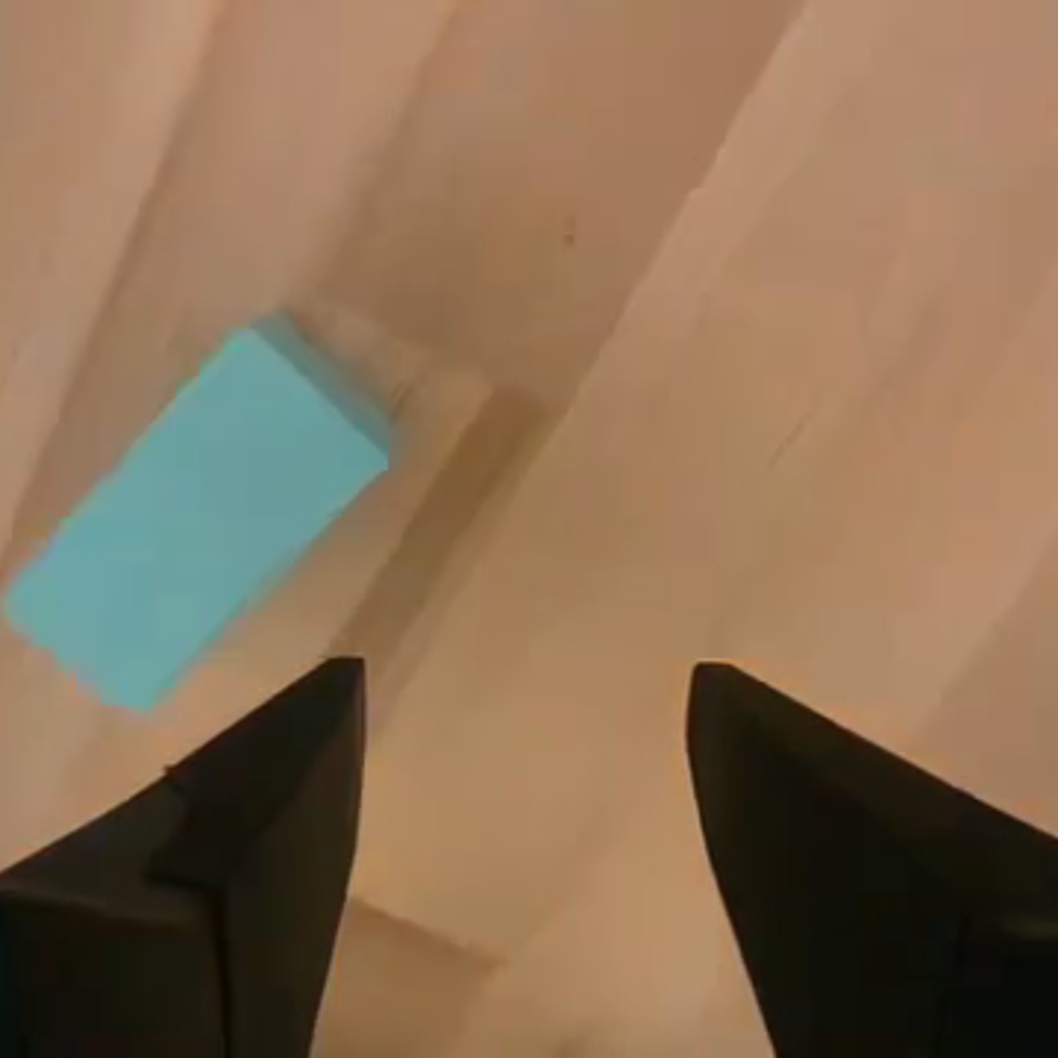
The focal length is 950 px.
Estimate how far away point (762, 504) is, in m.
0.18
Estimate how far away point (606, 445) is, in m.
0.18
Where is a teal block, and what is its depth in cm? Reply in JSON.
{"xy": [195, 515], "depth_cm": 15.1}
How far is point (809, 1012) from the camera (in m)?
0.08
